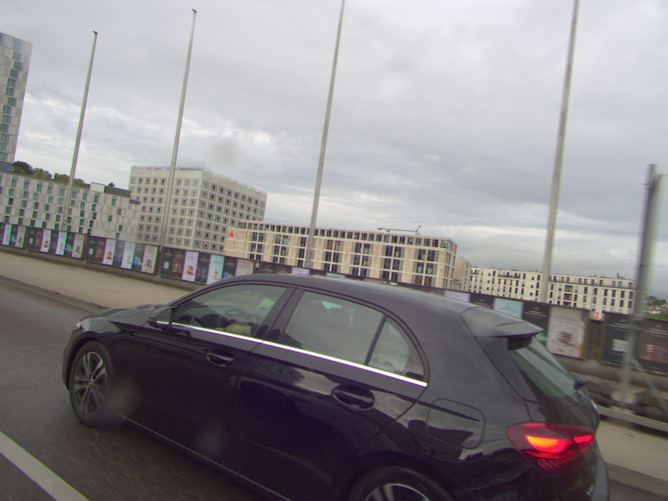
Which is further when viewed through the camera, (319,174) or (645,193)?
(319,174)

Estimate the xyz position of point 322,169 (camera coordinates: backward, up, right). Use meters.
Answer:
(-11.17, 2.09, -0.29)

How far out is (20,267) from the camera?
1350 centimetres

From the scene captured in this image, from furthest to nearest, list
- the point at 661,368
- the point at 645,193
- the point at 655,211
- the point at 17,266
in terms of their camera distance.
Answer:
the point at 17,266
the point at 661,368
the point at 655,211
the point at 645,193

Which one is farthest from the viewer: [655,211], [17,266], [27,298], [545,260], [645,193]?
[17,266]

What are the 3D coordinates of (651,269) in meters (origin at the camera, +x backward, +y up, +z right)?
(-4.29, -0.20, 3.39)

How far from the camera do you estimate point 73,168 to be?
16.8m

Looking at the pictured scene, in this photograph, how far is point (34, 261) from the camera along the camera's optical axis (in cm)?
1655

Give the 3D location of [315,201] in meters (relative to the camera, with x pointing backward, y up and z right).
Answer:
(-11.10, 1.28, -0.47)

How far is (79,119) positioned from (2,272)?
747 cm

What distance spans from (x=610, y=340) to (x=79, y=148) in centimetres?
1882

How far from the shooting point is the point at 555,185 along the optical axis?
8307 mm

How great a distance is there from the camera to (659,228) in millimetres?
4366

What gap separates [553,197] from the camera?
8.27 m

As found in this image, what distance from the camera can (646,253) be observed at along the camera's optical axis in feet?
16.1

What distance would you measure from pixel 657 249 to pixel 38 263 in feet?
61.9

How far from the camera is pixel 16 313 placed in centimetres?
729

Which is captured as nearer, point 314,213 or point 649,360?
point 649,360

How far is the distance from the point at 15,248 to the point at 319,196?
14.1m

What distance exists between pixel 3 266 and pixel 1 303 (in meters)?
6.47

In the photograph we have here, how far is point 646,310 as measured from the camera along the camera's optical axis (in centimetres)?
431

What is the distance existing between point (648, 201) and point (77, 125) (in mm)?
18847
